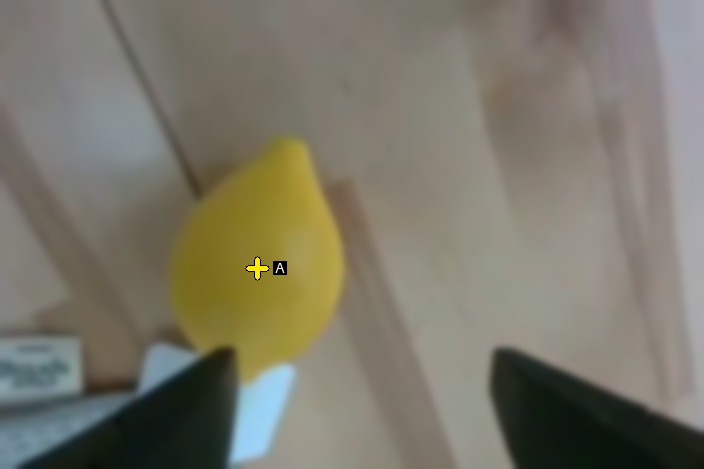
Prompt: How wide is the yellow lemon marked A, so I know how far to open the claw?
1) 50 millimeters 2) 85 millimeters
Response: 1

